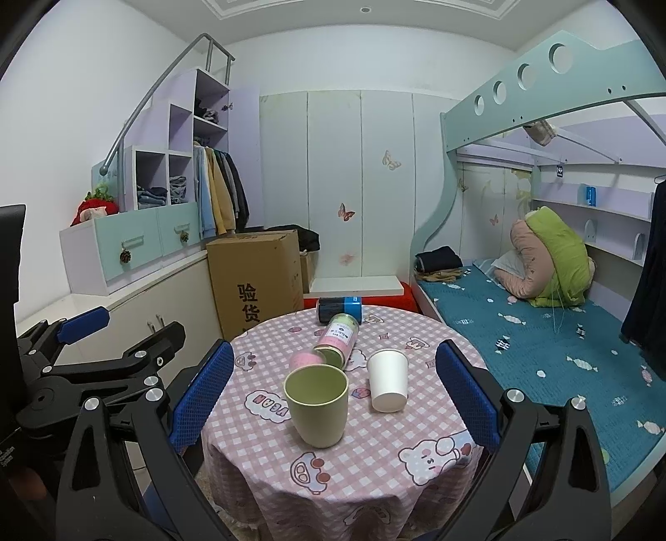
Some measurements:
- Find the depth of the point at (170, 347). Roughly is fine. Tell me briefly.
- From the viewpoint of this photo, the point at (170, 347) is 5 in away.
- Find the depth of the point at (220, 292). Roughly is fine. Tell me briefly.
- From the viewpoint of this photo, the point at (220, 292) is 52 in away.
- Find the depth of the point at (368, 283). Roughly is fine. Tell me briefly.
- From the viewpoint of this photo, the point at (368, 283) is 72 in away.
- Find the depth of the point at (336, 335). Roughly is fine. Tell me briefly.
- From the viewpoint of this photo, the point at (336, 335) is 19 in away.
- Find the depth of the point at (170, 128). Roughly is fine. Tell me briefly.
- From the viewpoint of this photo, the point at (170, 128) is 46 in away.
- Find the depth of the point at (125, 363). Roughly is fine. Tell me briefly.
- From the viewpoint of this photo, the point at (125, 363) is 3 in away.
